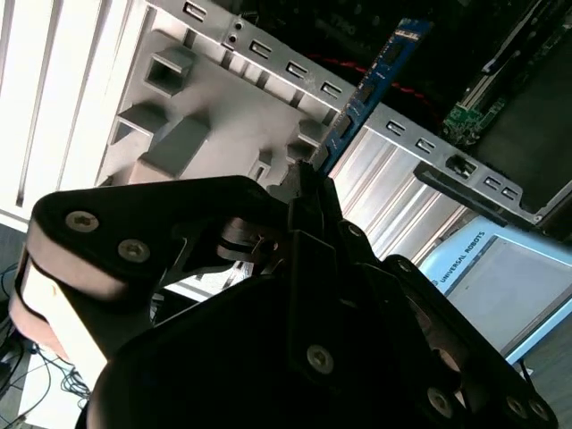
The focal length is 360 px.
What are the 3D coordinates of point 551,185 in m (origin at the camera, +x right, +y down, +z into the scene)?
(0.193, -0.019, 0.253)

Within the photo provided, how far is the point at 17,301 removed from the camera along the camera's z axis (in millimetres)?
86

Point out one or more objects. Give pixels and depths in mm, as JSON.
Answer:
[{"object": "ram", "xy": [371, 85], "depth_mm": 150}]

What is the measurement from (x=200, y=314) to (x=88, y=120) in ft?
1.244

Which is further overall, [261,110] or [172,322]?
[261,110]

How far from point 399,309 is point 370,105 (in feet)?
0.297

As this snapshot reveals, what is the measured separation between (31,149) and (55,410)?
206.2 centimetres

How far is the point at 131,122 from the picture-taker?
33.5 cm

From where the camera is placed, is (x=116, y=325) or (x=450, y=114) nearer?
(x=116, y=325)

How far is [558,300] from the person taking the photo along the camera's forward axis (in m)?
0.476

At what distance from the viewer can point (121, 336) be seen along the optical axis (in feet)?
0.227

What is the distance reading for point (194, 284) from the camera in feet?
1.612

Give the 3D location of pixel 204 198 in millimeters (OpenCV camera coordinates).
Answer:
(-23, -4, 103)

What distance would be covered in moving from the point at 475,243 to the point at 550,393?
218.6 cm

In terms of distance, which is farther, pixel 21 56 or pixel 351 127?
pixel 21 56

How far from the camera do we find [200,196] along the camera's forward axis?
103mm

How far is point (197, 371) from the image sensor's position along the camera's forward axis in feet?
0.200

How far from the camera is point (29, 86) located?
0.359m
